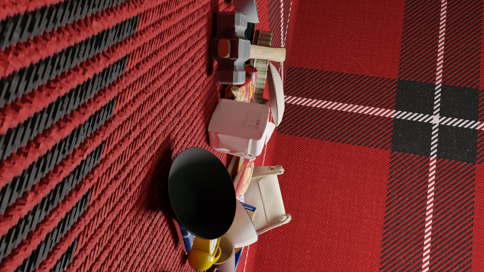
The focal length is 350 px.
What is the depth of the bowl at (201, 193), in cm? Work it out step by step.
Endpoints: (202, 148), (202, 239)
Physical span ≈ 12.4 cm
Apparent span = 239 − 148 = 91 px
Distance from the camera = focal length × physical span / apparent span = 350 × 12.4 / 91 = 47.7 cm
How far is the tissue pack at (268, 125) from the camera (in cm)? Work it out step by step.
Endpoints: (269, 102), (254, 156)
Physical span ≈ 18.0 cm
Apparent span = √((269 − 254)² + (156 − 102)²) = 56 px
Distance from the camera = focal length × physical span / apparent span = 350 × 18.0 / 56 = 112.5 cm
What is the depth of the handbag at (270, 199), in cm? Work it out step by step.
Endpoints: (258, 166), (268, 231)
Physical span ≈ 22.2 cm
Apparent span = √((268 − 258)² + (231 − 166)²) = 66 px
Distance from the camera = focal length × physical span / apparent span = 350 × 22.2 / 66 = 117.7 cm
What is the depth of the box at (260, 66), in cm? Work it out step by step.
Endpoints: (263, 30), (253, 101)
Physical span ≈ 19.5 cm
Apparent span = √((263 − 253)² + (101 − 30)²) = 72 px
Distance from the camera = focal length × physical span / apparent span = 350 × 19.5 / 72 = 94.8 cm
